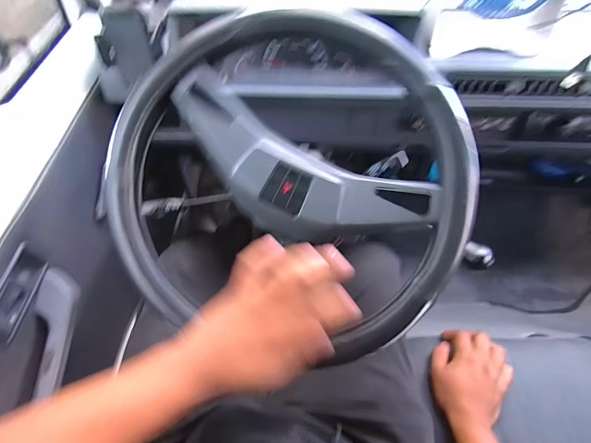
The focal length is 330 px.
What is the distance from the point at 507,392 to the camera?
52.2cm

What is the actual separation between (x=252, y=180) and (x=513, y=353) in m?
0.53

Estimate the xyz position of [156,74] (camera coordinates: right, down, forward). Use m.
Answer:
(-0.153, -0.162, 0.354)

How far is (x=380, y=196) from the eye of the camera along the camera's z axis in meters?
0.38

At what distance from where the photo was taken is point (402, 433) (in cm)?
41.4

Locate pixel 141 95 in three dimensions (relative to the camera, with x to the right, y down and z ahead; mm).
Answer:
(-170, -139, 357)

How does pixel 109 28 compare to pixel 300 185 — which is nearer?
pixel 300 185

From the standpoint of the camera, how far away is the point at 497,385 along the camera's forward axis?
1.649 ft

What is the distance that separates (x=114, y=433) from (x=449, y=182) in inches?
15.30

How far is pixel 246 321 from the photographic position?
0.32 m

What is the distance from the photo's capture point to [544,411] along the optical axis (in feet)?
1.64

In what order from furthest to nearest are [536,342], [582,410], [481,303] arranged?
[481,303] > [536,342] > [582,410]

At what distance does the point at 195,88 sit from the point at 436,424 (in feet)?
1.88

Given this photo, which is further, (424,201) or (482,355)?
(482,355)

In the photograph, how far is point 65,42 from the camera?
50.1cm

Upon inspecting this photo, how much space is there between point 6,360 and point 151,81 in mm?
376

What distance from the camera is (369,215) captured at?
384mm

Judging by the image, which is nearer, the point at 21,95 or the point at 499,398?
the point at 21,95

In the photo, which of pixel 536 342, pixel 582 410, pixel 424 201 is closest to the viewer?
pixel 424 201

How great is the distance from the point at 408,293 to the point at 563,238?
3.509 ft

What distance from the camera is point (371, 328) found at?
35.5cm

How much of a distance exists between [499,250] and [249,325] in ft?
3.22

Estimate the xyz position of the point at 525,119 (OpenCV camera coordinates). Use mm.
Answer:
(396, -177, 584)
